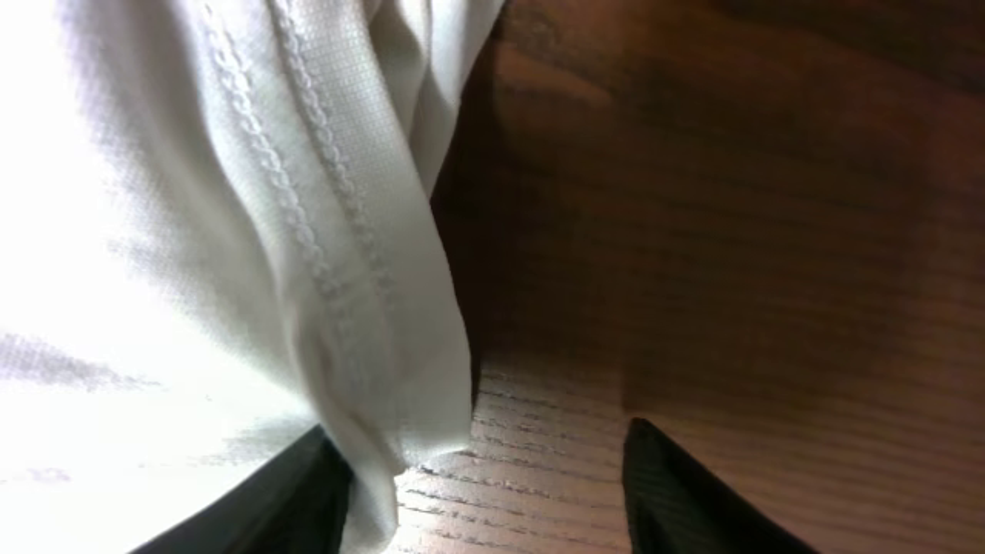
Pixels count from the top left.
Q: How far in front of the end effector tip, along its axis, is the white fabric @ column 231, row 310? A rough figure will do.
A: 1cm
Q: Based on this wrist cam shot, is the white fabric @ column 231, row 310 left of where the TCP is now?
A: Yes
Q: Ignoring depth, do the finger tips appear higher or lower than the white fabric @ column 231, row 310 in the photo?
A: Lower
